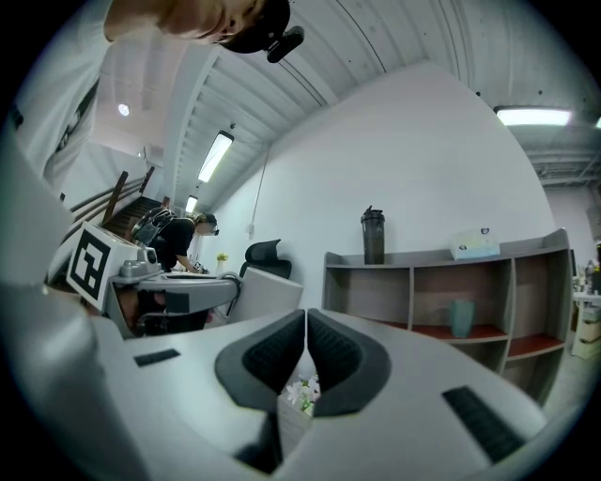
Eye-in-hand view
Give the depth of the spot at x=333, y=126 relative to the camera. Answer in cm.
93.3 cm
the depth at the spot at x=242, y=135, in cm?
162.8 cm
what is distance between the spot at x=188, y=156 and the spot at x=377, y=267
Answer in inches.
123.0 in
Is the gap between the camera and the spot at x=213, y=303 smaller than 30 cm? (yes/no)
Yes
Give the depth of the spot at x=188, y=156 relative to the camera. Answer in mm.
1899 mm
